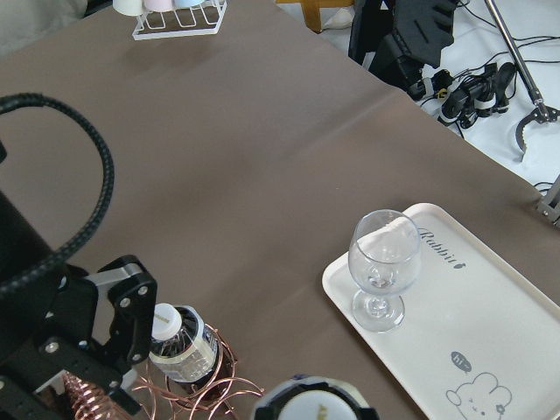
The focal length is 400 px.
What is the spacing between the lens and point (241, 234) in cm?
66.2

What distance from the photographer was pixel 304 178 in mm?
705

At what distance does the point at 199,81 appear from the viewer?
0.906m

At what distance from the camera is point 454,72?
0.941 m

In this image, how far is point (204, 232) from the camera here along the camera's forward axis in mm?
676

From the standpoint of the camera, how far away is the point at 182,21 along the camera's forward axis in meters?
1.043

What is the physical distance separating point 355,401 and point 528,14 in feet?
3.909

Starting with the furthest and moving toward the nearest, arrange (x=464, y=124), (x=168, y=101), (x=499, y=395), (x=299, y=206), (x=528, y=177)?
1. (x=168, y=101)
2. (x=464, y=124)
3. (x=528, y=177)
4. (x=299, y=206)
5. (x=499, y=395)

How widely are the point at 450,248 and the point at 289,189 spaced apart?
27.2 centimetres

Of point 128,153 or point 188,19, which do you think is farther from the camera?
point 188,19

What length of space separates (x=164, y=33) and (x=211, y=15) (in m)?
0.130

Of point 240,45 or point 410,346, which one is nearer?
point 410,346

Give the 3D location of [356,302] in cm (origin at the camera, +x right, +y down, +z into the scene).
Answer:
(10.5, 13.0, 56.3)

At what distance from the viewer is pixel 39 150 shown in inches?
33.95

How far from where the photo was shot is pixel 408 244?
40.3cm

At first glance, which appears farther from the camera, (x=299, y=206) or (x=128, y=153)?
(x=128, y=153)

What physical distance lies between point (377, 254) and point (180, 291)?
1.105 feet

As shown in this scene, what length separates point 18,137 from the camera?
89.7 cm

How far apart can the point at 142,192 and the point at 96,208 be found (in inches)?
22.89

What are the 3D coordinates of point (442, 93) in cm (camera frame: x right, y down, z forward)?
(35.2, -25.2, 88.3)

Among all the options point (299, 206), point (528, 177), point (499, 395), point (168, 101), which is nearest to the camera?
point (499, 395)

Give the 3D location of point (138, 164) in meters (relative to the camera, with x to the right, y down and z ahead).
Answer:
(-0.278, -0.087, 0.791)

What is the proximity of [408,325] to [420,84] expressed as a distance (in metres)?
0.567
